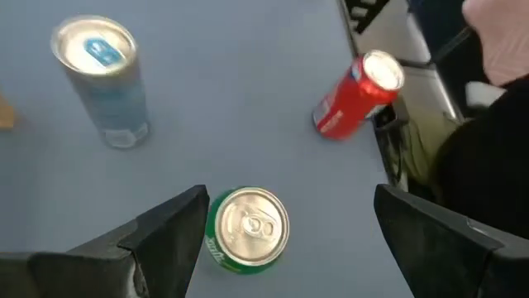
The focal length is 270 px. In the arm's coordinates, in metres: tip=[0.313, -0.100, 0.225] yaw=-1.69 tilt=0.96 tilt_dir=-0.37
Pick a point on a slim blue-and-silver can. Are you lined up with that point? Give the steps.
Slim blue-and-silver can: pixel (94, 46)
Where the gripper would land if lowered straight down: (210, 272)
Offset right in the picture ≈ -0.122 m
Offset up in the picture ≈ 0.123 m
Picture right, in the arm's axes = (cos(yaw), sin(yaw)) = (cos(-1.69), sin(-1.69)) = (-0.119, -0.993)
Picture up, in the arm's axes = (-sin(yaw), cos(yaw)) = (0.993, -0.119)
Move = offset right · picture right + offset up · picture up = -0.122 · (-0.119, -0.993) + 0.123 · (0.993, -0.119) = (0.137, 0.107) m
Target = tip + move = (0.313, -0.100) + (0.137, 0.107) = (0.450, 0.007) m
Distance to move = √(0.137² + 0.107²) = 0.174 m
Lined up (within 0.02 m)? 0.174 ≥ 0.02, so no
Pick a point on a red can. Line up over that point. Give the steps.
Red can: pixel (366, 90)
Where the gripper would land if lowered straight down: (210, 272)
Offset right in the picture ≈ 0.132 m
Offset up in the picture ≈ 0.174 m
Picture right, in the arm's axes = (cos(yaw), sin(yaw)) = (cos(-1.69), sin(-1.69)) = (-0.119, -0.993)
Picture up, in the arm's axes = (-sin(yaw), cos(yaw)) = (0.993, -0.119)
Move = offset right · picture right + offset up · picture up = 0.132 · (-0.119, -0.993) + 0.174 · (0.993, -0.119) = (0.157, -0.152) m
Target = tip + move = (0.313, -0.100) + (0.157, -0.152) = (0.470, -0.252) m
Distance to move = √(0.157² + (-0.152)²) = 0.219 m
Already lined up (within 0.02 m)? 0.219 ≥ 0.02, so no
